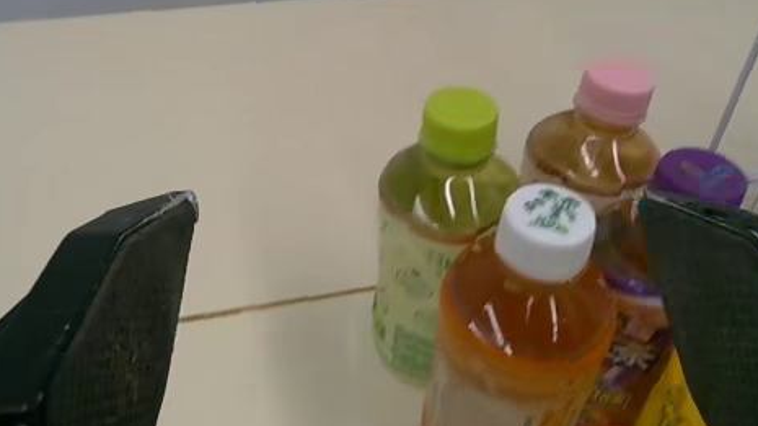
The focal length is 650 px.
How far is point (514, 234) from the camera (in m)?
0.200
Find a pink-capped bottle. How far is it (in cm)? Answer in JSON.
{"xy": [590, 147], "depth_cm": 27.6}
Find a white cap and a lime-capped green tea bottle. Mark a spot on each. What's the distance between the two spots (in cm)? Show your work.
White cap: at (546, 229), depth ≈ 19.8 cm
Lime-capped green tea bottle: at (445, 188), depth ≈ 25.8 cm
Offset across the image ≈ 2.5 cm
Depth offset = 25.8 − 19.8 = 6.0 cm
Distance = √(offset across the image² + depth offset²) = √(2.5² + 6.0²) = 6.5 cm
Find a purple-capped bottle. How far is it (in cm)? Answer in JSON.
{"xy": [691, 173], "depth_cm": 22.2}
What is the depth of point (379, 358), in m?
0.335
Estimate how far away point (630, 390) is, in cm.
26.1
